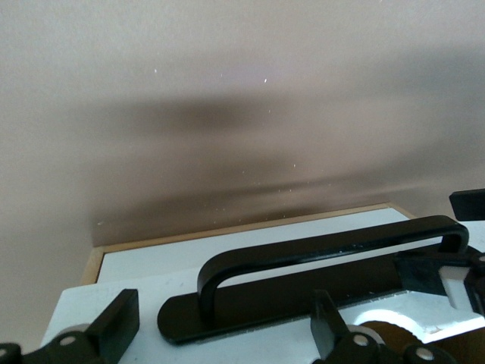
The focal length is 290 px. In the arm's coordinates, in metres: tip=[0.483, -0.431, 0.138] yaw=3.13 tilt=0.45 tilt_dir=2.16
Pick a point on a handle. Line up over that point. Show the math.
Handle: pixel (326, 254)
Where the gripper would land: (226, 296)
Offset right in the picture ≈ 0.049 m
Offset up in the picture ≈ 0.033 m
Picture right, in the arm's axes = (cos(yaw), sin(yaw)) = (cos(3.13), sin(3.13)) = (-1.000, 0.012)
Picture up, in the arm's axes = (-sin(yaw), cos(yaw)) = (-0.012, -1.000)
Move = offset right × picture right + offset up × picture up = 0.049 × (-1.000, 0.012) + 0.033 × (-0.012, -1.000) = (-0.049, -0.032) m
New position = tip + move = (0.483, -0.431) + (-0.049, -0.032) = (0.434, -0.463) m
Length of the move = √((-0.049)² + (-0.032)²) = 0.059 m
Lined up already (within 0.02 m)? 0.059 ≥ 0.02, so no
